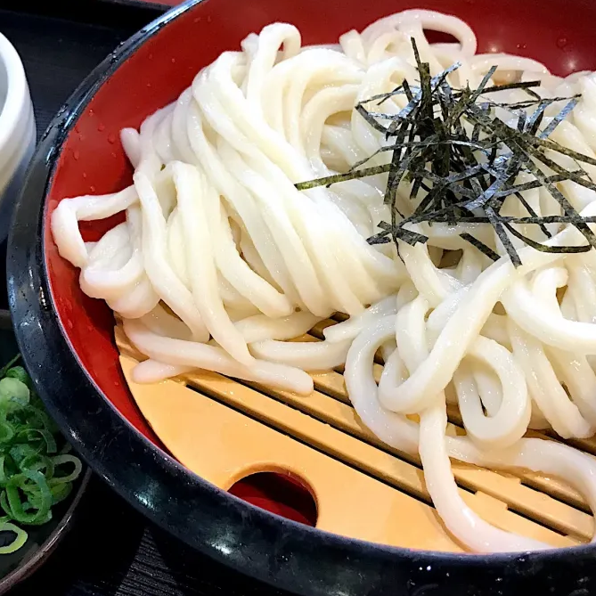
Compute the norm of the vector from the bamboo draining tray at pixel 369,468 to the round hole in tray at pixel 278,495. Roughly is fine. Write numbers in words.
three centimetres
